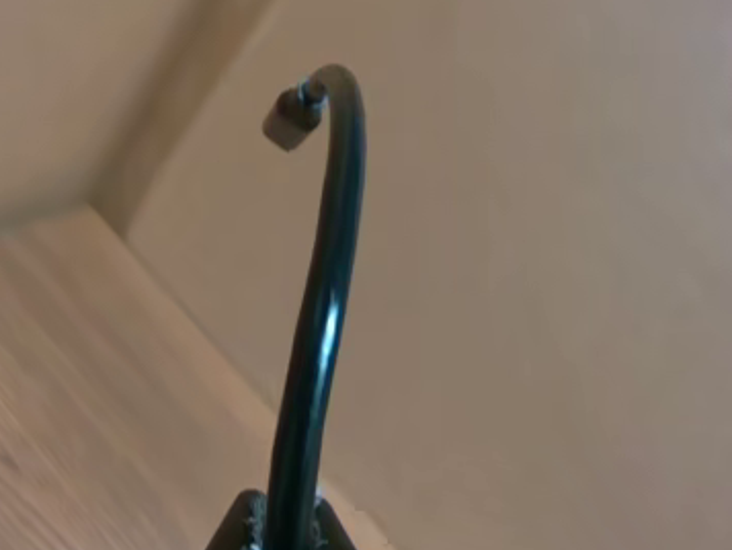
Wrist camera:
Figure out the depth difference between the spot at (470, 399) and the closer pale wall located at (618, 228)
(Unit: centimeters) Answer: 8.8cm
Seen from the camera, which is farther off, the spot at (148, 85) or the spot at (74, 27)? Answer: the spot at (148, 85)
What's the range from the camera to the spot at (290, 234) in centimeters? Answer: 62.8cm
Find the depth of the spot at (54, 122). (Unit: centimeters) Answer: 57.8cm
Please report the distance between the lens and the spot at (610, 319). (Unit: centimeters) Answer: 53.0cm
please estimate depth for the spot at (657, 419)
(Unit: centimeters) Answer: 53.7cm
